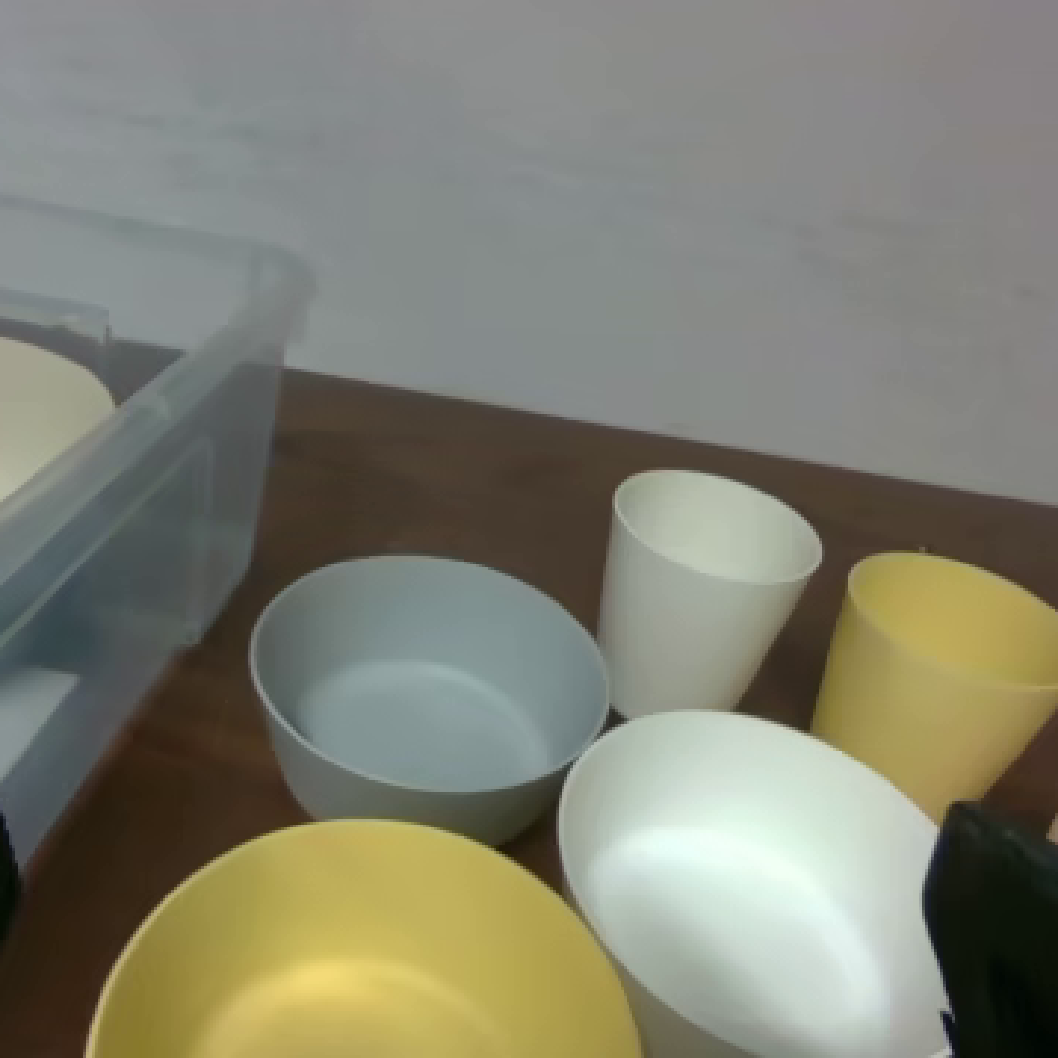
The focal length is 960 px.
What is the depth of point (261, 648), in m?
0.322
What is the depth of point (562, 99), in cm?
52.7
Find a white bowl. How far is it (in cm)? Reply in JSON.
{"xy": [749, 846], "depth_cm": 31.9}
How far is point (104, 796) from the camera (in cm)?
30.9
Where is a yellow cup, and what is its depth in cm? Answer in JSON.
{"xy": [953, 678], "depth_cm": 29.1}
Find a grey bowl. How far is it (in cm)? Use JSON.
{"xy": [427, 669], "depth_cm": 38.0}
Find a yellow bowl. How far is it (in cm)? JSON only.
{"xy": [362, 941], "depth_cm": 26.2}
